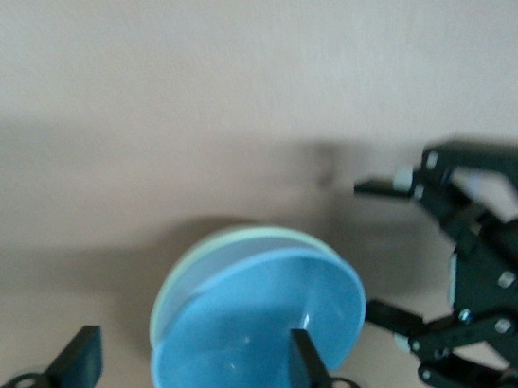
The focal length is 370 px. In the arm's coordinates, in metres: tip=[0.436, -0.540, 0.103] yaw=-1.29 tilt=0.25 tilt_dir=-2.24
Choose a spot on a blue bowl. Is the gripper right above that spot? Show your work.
Blue bowl: at (258, 337)
Going straight down, the gripper lands at: (181, 260)
Offset right in the picture ≈ 0.048 m
Offset up in the picture ≈ -0.047 m
Picture right, in the arm's axes = (cos(yaw), sin(yaw)) = (cos(-1.29), sin(-1.29)) = (0.277, -0.961)
Picture up, in the arm's axes = (-sin(yaw), cos(yaw)) = (0.961, 0.277)
Move = offset right × picture right + offset up × picture up = 0.048 × (0.277, -0.961) + (-0.047) × (0.961, 0.277) = (-0.032, -0.059) m
New position = tip + move = (0.436, -0.540) + (-0.032, -0.059) = (0.404, -0.599) m
Distance to move = √((-0.032)² + (-0.059)²) = 0.067 m
Lined up (within 0.02 m)? 0.067 ≥ 0.02, so no
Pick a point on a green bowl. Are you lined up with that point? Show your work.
Green bowl: at (195, 262)
Going straight down, the gripper lands at: (181, 260)
Offset right in the picture ≈ 0.005 m
Offset up in the picture ≈ 0.025 m
Picture right, in the arm's axes = (cos(yaw), sin(yaw)) = (cos(-1.29), sin(-1.29)) = (0.277, -0.961)
Picture up, in the arm's axes = (-sin(yaw), cos(yaw)) = (0.961, 0.277)
Move = offset right × picture right + offset up × picture up = 0.005 × (0.277, -0.961) + 0.025 × (0.961, 0.277) = (0.025, 0.002) m
New position = tip + move = (0.436, -0.540) + (0.025, 0.002) = (0.461, -0.538) m
Distance to move = √(0.025² + 0.002²) = 0.025 m
Lined up (within 0.02 m)? 0.025 ≥ 0.02, so no
